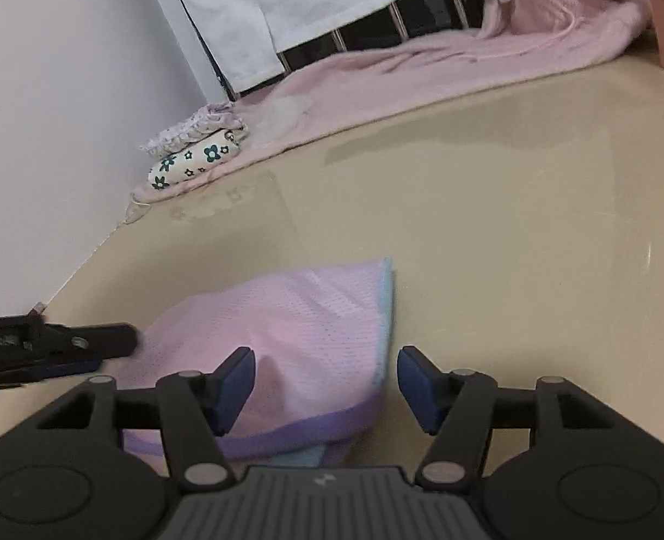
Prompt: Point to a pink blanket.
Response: (438, 68)

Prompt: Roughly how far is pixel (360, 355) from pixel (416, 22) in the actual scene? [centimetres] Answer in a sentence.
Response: My estimate is 80.4 centimetres.

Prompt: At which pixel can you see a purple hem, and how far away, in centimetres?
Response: (310, 430), 14.0 centimetres

